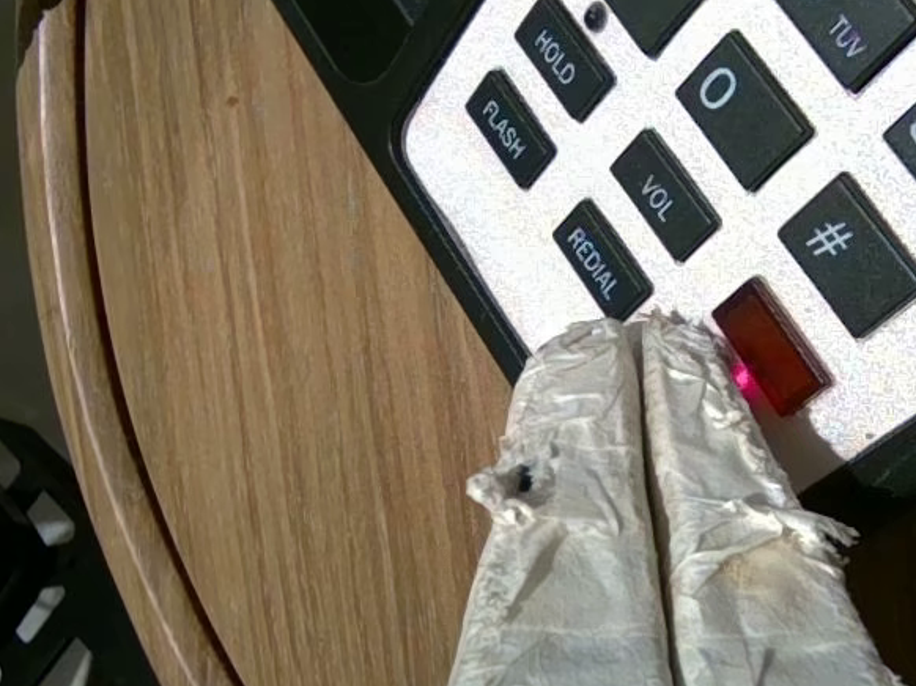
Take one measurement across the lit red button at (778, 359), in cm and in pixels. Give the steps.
True size ≈ 1.5 cm
Edges: (735, 293), (807, 403)
Apparent size = sqrt((807 - 735)^2 + (403 - 293)^2) = 131 px
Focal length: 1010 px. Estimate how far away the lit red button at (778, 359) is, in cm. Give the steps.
Distance from the camera = focal length * true size / apparent size = 1010 * 1.5 / 131 = 11.6 cm
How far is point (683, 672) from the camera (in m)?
0.08
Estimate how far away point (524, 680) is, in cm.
8.0
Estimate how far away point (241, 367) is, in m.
0.23
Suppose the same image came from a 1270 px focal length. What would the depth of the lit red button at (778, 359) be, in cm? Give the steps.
Distance from the camera = focal length * true size / apparent size = 1270 * 1.5 / 131 = 14.5 cm
